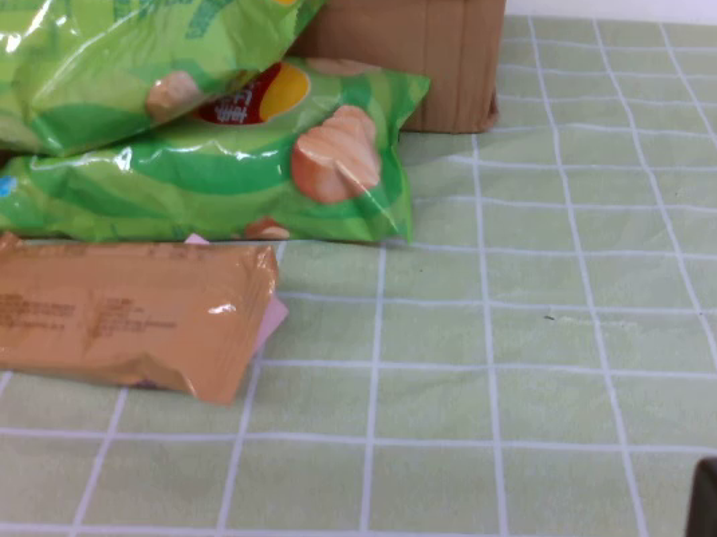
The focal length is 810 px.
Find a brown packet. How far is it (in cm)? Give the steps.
Location: (127, 315)
Endpoints: (134, 383), (139, 244)
Size in the image = √((139 - 134)² + (383 - 244)²) = 139 px
Actual size ≈ 5.4 cm
Depth = focal length × actual size / size in the image = 810 × 5.4 / 139 = 31.5 cm
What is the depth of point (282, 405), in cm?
31.6
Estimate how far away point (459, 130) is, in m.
0.475
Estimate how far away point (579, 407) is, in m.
0.322
